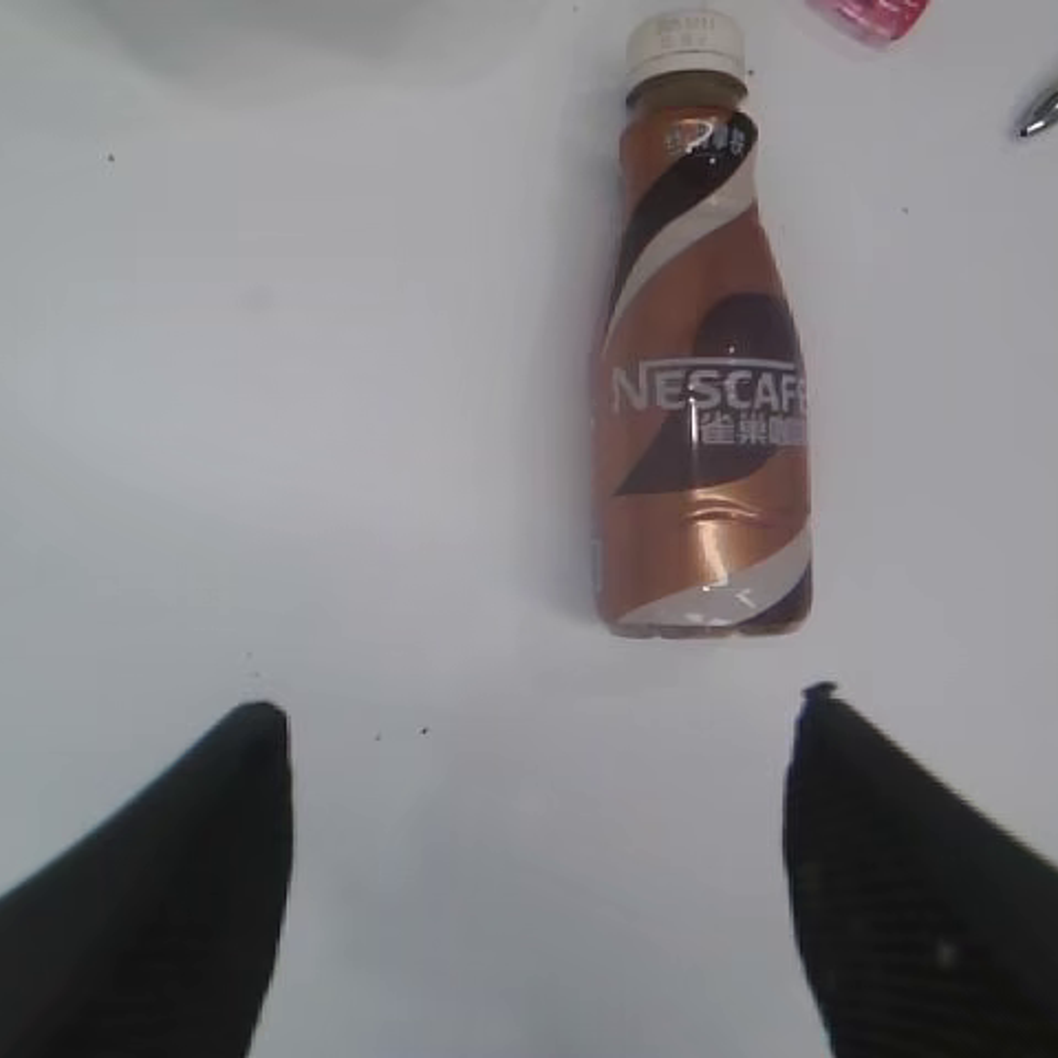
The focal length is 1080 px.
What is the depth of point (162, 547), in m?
0.295
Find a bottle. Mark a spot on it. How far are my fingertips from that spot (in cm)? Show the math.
Where the fingertips would meet: pixel (540, 779), depth ≈ 12.0 cm
Bottle: pixel (699, 364), depth ≈ 26.7 cm
Ahead = object depth − fingertip depth = 26.7 − 12.0 = 14.7 cm
Right of the fingertips ≈ 4.2 cm
Down from the fingertips ≈ -6.3 cm
Straight-line distance = √(ahead² + right² + down²) = √(14.7² + 4.2² + (-6.3)²) = 16.5 cm
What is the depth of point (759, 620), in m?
0.266
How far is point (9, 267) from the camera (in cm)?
29.1
